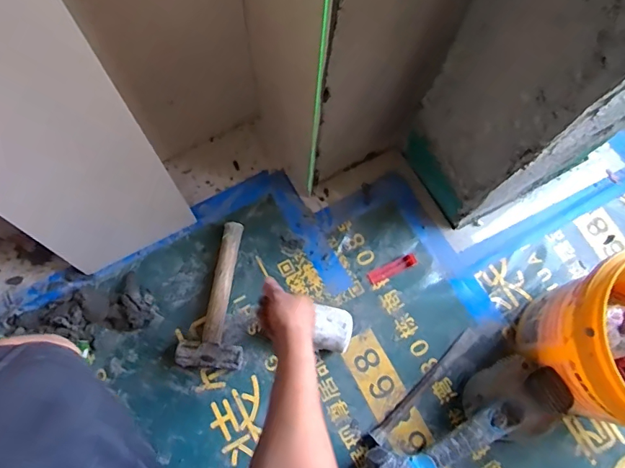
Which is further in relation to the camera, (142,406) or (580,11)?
(142,406)

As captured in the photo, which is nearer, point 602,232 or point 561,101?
point 561,101

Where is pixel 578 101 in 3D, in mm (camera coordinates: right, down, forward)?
(267, -133, 456)

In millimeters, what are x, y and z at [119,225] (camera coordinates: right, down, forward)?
(-314, -15, 712)

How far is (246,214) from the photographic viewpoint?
81.1 cm

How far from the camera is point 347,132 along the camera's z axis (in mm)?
700

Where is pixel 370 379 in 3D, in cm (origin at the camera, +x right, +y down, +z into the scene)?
(9.4, 23.8, 73.1)

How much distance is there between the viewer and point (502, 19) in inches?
19.69

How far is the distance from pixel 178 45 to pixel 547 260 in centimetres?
70.2

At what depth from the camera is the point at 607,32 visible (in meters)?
0.399

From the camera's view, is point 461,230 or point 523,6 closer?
point 523,6

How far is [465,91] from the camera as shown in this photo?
24.09 inches

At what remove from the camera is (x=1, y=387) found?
1.015 ft

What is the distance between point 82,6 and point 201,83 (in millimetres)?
223

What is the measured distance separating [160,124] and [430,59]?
0.421 m

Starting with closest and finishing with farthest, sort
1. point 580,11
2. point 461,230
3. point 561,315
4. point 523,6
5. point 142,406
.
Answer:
point 580,11
point 523,6
point 561,315
point 142,406
point 461,230

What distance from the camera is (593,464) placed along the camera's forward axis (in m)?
0.696

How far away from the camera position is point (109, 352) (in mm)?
717

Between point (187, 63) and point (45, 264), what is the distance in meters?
0.431

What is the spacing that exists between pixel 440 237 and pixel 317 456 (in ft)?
1.608

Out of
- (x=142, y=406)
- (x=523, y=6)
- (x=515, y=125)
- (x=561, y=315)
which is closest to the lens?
(x=523, y=6)

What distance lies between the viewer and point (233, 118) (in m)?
0.824

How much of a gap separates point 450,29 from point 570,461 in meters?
0.655
